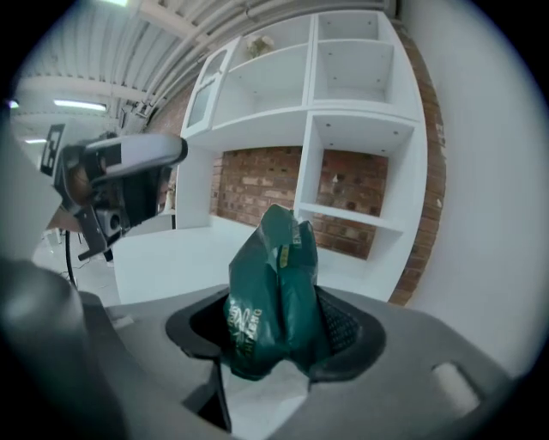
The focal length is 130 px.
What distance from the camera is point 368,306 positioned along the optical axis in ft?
0.194

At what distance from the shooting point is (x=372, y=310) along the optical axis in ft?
0.176

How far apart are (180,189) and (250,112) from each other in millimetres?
597

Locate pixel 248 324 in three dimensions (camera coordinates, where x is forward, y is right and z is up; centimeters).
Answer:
(6.6, -1.6, -6.5)

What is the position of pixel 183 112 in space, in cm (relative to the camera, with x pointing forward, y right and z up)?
(118.4, -120.2, 140.3)

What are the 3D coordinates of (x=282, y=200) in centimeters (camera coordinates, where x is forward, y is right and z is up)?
(69.0, 4.1, 10.1)

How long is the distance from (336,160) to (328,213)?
39.4cm

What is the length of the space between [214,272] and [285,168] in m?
0.587

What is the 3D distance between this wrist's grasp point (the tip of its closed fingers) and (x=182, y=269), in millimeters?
423

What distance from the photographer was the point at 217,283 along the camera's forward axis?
356 millimetres

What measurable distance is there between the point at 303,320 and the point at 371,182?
62.0 centimetres

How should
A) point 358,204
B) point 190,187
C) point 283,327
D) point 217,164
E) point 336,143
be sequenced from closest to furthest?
point 283,327, point 336,143, point 358,204, point 190,187, point 217,164

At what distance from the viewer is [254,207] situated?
783mm

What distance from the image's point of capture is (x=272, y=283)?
3.29 inches

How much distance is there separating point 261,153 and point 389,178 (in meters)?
0.655

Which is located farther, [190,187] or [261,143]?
[190,187]

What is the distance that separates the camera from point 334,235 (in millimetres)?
582

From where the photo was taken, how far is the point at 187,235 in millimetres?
641

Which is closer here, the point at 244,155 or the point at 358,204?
the point at 358,204

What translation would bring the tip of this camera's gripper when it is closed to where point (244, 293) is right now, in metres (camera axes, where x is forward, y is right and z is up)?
(-0.028, -0.013, 0.004)

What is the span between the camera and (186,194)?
0.691 m

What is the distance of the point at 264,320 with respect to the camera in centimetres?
6.7

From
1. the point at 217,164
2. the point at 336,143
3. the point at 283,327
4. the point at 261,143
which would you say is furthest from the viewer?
the point at 217,164

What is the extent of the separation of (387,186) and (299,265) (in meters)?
0.503

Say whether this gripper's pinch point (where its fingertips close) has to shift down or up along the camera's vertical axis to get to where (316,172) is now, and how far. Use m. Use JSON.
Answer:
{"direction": "up", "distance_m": 0.221}

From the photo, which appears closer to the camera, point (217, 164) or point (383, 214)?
point (383, 214)

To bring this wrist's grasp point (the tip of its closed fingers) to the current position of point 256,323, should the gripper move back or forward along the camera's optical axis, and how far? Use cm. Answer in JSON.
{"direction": "back", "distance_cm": 4.1}
